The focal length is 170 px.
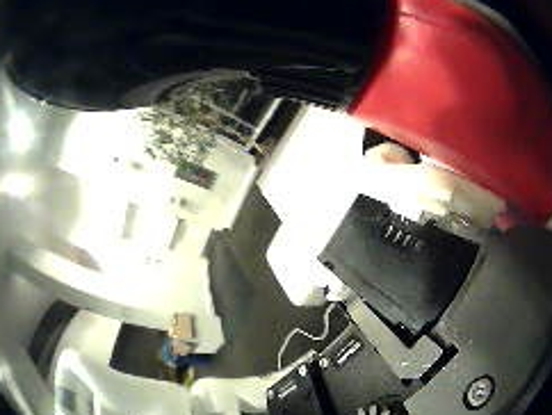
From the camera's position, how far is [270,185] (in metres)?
1.145

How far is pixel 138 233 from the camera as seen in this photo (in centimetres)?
274.0

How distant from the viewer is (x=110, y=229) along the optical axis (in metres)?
2.407

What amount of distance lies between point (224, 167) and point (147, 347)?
13.919ft

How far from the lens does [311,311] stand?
4.072 feet

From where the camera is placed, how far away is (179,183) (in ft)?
9.162

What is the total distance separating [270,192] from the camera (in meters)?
1.107

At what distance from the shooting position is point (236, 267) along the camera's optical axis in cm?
259.1

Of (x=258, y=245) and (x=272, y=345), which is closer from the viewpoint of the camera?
(x=272, y=345)

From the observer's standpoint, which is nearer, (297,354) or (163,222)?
(297,354)

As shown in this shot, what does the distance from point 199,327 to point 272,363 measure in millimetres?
1514

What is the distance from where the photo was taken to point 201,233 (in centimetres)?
371.0

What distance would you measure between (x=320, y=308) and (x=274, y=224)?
3.897ft

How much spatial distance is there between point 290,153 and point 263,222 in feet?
4.775

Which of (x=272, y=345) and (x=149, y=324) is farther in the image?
(x=149, y=324)

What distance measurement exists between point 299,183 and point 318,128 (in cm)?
35.5

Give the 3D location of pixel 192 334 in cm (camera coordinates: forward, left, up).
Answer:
(198.5, 123.4, -186.6)

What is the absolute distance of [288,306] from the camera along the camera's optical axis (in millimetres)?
1455

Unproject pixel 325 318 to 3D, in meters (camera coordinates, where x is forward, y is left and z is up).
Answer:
(1.109, -0.375, -0.816)

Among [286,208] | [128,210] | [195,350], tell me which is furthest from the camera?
[128,210]

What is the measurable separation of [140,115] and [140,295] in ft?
9.052

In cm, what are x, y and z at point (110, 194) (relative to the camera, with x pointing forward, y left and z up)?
(225.6, 288.9, 29.5)

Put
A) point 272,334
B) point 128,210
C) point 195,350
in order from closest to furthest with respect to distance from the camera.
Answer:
point 272,334 < point 195,350 < point 128,210
